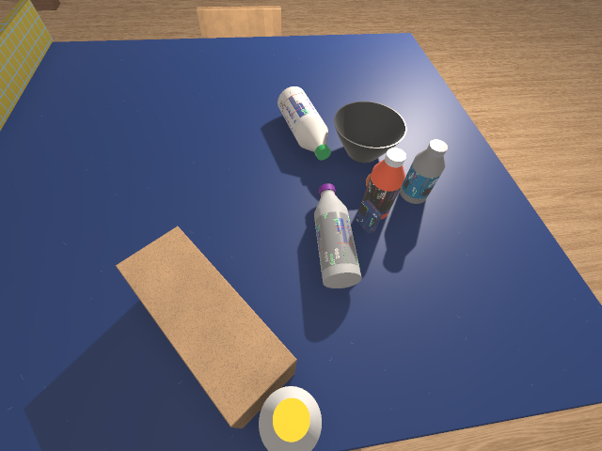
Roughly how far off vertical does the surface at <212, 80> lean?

90°

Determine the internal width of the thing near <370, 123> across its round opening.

5 inches

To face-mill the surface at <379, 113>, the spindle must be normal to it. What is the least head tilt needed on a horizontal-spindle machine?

24°

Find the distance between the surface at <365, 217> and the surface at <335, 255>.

4 inches

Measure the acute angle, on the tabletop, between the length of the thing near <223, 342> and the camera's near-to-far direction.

48°

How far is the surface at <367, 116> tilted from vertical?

27°

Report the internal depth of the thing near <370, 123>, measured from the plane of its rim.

3 inches

